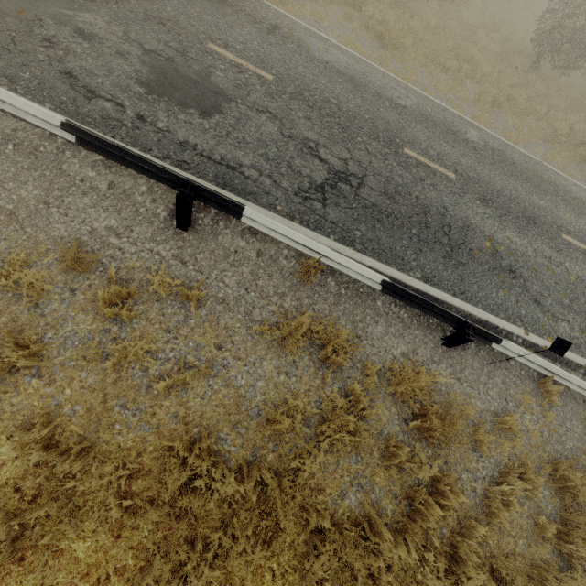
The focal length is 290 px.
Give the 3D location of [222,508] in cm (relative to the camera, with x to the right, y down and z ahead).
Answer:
(-83, 254, 345)

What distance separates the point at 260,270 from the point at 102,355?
2.44 metres

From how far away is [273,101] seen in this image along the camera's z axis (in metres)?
6.30

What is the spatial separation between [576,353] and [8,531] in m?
9.30

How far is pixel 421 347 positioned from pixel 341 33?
9868 millimetres

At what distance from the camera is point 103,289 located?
388 cm

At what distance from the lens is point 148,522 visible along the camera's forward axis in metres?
3.21

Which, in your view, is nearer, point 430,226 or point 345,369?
point 345,369

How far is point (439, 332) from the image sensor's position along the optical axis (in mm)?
5418

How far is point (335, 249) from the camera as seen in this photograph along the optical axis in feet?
17.3

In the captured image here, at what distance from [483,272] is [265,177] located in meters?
4.96

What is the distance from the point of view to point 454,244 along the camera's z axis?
6.30 metres

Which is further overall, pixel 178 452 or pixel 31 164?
pixel 31 164

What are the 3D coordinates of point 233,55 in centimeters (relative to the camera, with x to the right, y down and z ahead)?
(-134, -529, 652)

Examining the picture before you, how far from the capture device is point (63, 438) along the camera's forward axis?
3.23 metres

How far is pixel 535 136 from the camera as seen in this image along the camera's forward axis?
1087cm

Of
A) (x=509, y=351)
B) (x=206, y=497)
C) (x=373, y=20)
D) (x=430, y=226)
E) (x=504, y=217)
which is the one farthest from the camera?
(x=373, y=20)

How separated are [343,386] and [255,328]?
5.20ft

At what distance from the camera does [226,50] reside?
652 cm

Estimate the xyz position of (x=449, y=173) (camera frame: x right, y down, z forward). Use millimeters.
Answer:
(3915, -2996, 7348)

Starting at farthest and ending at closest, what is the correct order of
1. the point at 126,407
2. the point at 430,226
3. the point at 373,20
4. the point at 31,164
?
the point at 373,20 → the point at 430,226 → the point at 31,164 → the point at 126,407

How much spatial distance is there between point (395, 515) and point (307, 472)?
5.38ft
